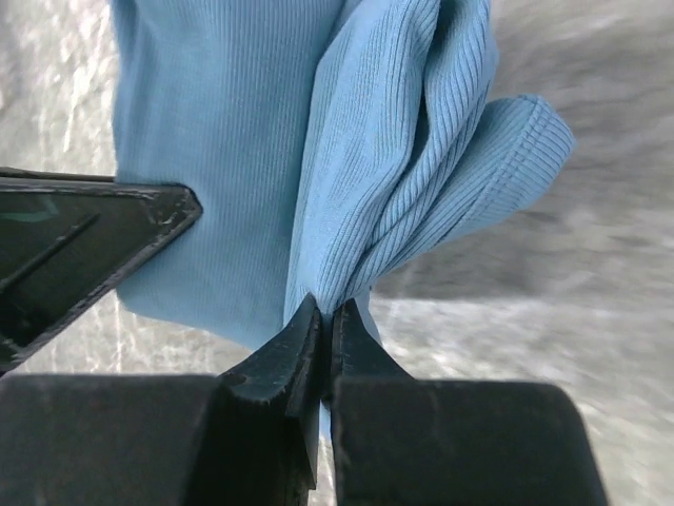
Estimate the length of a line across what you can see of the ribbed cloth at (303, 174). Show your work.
Actual size ≈ 16.7 cm
Edges: (118, 174), (556, 174)
Size in pixels = 556 − 118 = 438 px
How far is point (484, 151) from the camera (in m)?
0.131
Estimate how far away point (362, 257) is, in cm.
13.2
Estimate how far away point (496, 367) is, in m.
0.238
